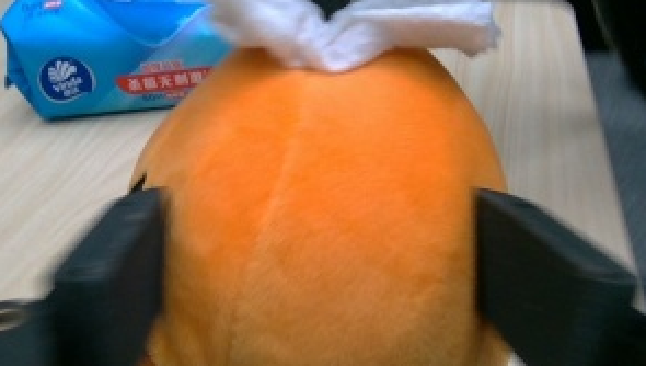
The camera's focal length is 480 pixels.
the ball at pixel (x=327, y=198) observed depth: 0.081 meters
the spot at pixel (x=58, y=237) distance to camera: 0.226 meters
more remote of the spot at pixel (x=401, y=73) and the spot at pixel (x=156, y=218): the spot at pixel (x=401, y=73)
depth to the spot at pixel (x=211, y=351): 0.076 meters
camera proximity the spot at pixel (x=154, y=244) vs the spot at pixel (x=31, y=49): the spot at pixel (x=154, y=244)
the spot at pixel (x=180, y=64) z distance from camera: 0.282 meters
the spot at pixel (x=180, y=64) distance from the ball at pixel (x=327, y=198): 0.231 meters
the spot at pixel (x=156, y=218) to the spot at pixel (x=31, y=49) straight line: 0.252 meters
